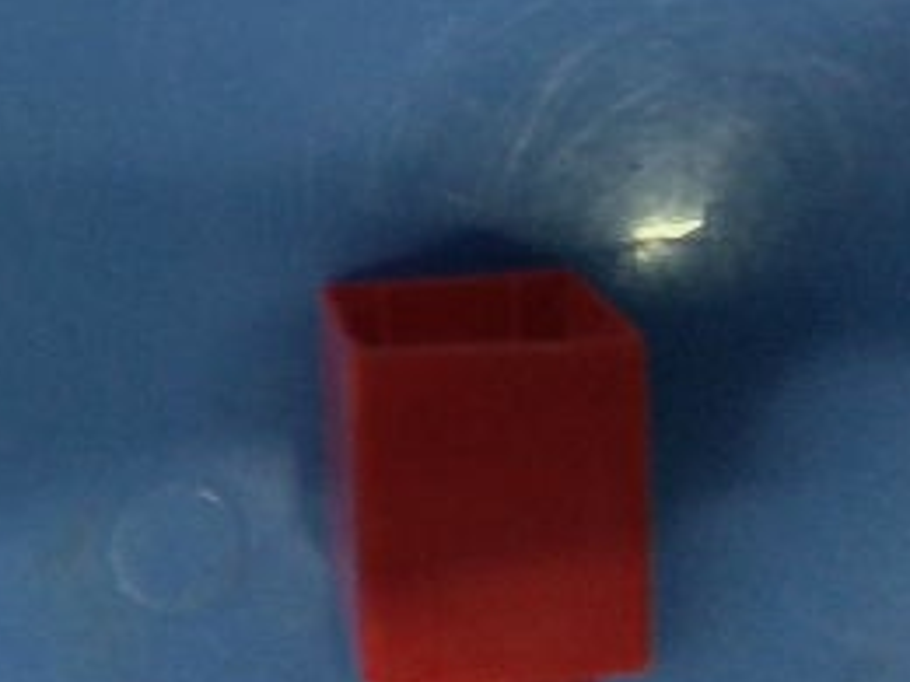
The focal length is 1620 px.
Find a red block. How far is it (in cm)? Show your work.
Pixel: (484, 396)
Endpoints: (339, 553), (650, 537)
Size in pixels = √((650 − 339)² + (553 − 537)²) = 311 px
Real size ≈ 3.3 cm
Distance from the camera = focal length × real size / size in pixels = 1620 × 3.3 / 311 = 17.2 cm
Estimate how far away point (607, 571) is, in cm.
17.3
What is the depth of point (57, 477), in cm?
20.0
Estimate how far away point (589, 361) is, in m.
0.169
